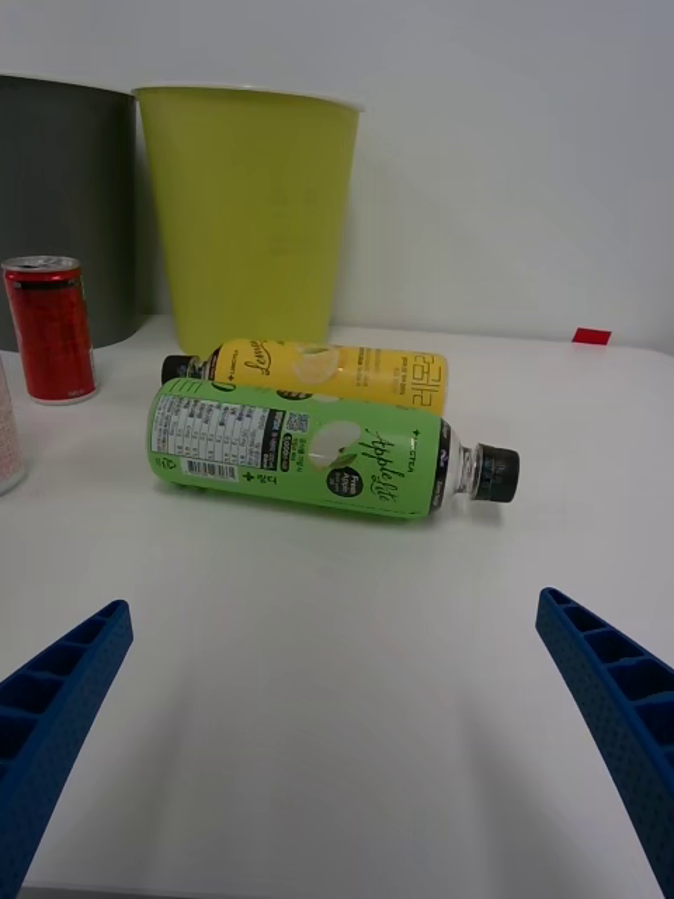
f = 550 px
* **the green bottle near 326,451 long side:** 20.3 centimeters
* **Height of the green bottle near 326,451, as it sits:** 6.3 centimeters
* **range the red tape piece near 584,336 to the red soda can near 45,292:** 60.3 centimeters
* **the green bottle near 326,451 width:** 5.9 centimeters
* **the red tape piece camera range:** 69.1 centimeters
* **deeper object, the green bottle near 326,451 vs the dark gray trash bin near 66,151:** the dark gray trash bin
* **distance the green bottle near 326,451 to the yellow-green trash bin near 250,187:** 27.4 centimeters
